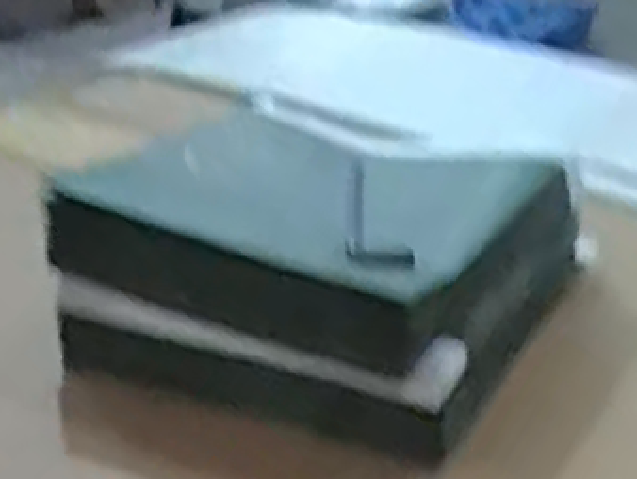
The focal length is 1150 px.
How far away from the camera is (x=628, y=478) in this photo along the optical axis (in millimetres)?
773

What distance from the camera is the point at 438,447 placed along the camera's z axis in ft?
2.590

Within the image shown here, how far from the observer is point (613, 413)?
0.837 meters

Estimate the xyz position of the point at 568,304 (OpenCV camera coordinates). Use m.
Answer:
(0.215, 0.056, 1.000)

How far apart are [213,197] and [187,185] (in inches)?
0.97

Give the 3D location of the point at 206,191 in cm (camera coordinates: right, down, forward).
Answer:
(-9.1, -3.9, 93.8)

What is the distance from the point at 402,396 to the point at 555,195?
268 mm

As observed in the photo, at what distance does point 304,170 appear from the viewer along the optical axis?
98.4 cm

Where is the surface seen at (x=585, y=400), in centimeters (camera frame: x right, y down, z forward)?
(19.6, 11.8, 85.5)

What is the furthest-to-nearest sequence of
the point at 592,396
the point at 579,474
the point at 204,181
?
the point at 204,181 → the point at 592,396 → the point at 579,474

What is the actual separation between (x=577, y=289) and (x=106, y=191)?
0.423 metres

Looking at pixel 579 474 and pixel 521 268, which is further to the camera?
pixel 521 268

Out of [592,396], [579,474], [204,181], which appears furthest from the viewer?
[204,181]

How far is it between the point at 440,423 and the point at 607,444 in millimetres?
120

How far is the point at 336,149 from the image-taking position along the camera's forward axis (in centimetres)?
101.5

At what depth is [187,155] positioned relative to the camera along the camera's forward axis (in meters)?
0.993

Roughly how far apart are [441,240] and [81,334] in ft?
0.966

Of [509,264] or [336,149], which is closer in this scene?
[509,264]

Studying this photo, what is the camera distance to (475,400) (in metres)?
0.850

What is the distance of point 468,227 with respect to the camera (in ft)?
3.042

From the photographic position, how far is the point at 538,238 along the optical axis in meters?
0.940

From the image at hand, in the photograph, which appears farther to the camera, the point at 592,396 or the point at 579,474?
the point at 592,396
